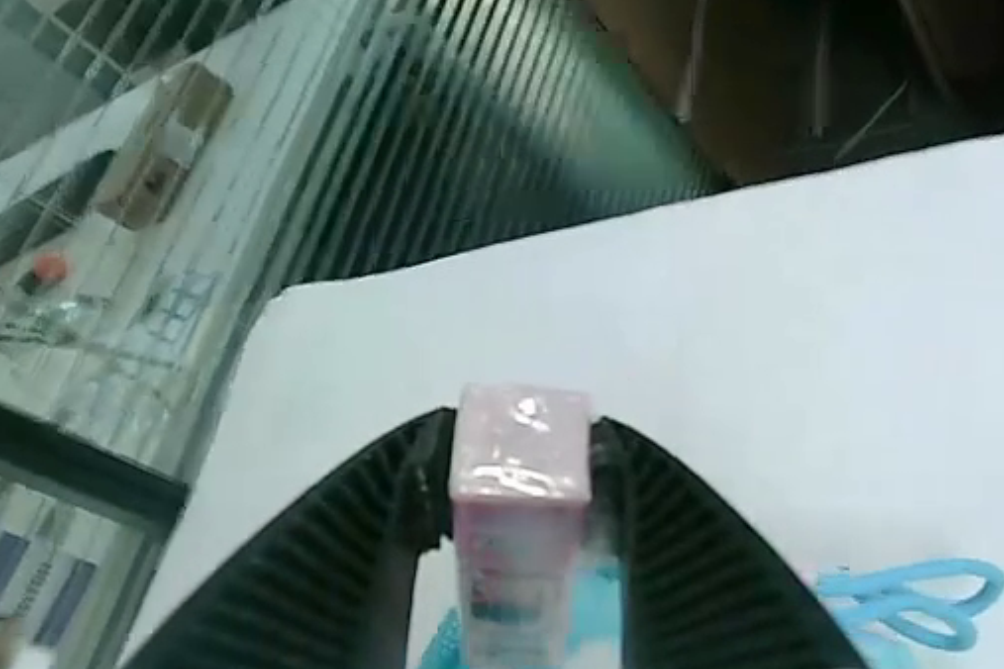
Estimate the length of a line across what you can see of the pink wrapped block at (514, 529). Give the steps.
Actual span ≈ 1.9 cm
Opposite edges: (452, 529), (585, 529)
Span in pixels = 585 - 452 = 133 px
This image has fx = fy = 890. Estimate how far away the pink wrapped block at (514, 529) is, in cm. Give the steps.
Depth = focal length * actual span / span in pixels = 890 * 1.9 / 133 = 12.7 cm
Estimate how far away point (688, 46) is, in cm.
153.3
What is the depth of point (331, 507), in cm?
11.1
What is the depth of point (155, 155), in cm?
82.8
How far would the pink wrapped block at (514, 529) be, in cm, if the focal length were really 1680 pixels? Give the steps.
Depth = focal length * actual span / span in pixels = 1680 * 1.9 / 133 = 24.0 cm
